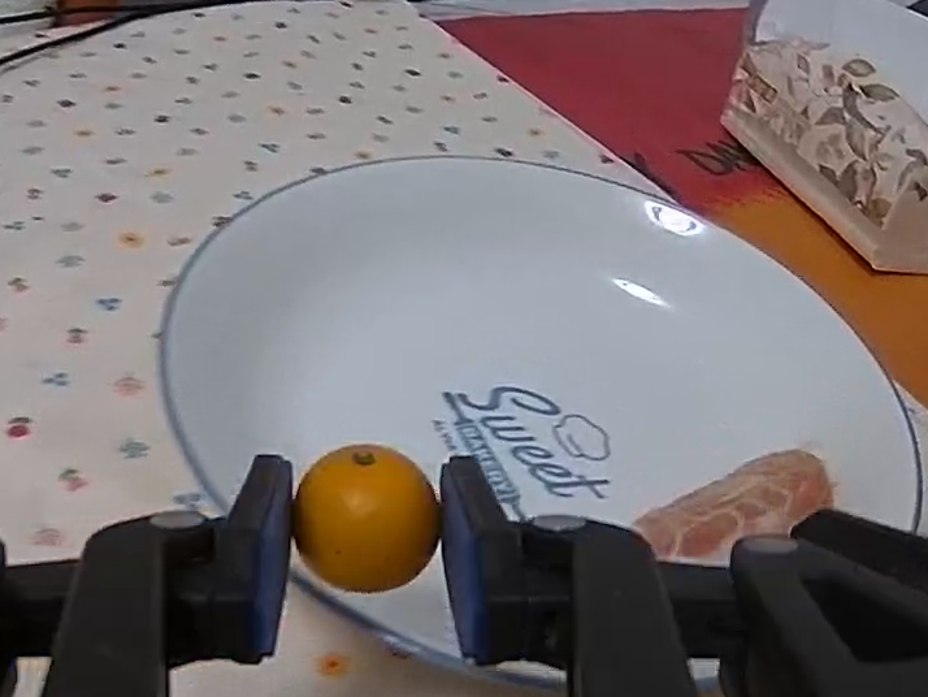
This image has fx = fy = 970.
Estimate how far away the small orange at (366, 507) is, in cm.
15.1
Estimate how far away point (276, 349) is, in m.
0.270
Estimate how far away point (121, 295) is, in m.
0.306
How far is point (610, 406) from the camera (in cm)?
28.5
